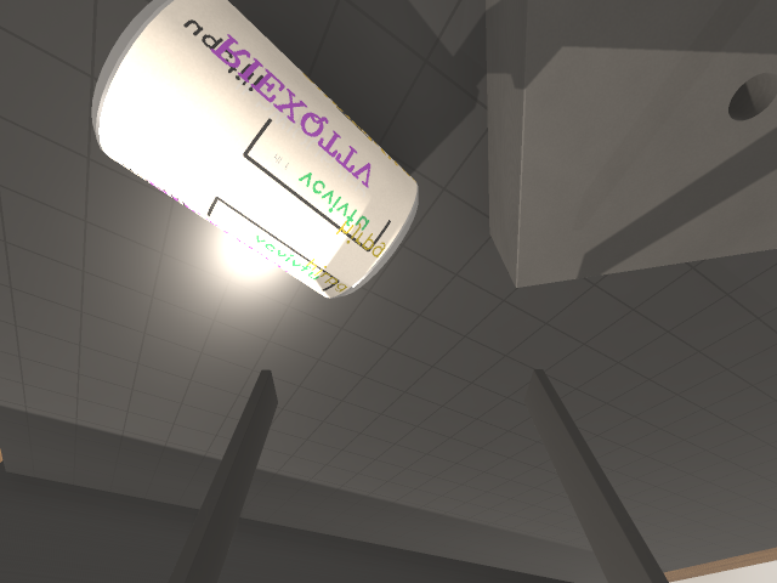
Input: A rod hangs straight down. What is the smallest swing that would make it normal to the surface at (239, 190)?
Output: ~2°.
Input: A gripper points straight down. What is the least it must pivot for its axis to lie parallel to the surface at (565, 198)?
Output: ~90°.
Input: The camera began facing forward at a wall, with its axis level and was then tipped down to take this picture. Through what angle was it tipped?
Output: ~52°.
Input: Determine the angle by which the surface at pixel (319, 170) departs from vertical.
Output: ~52°.
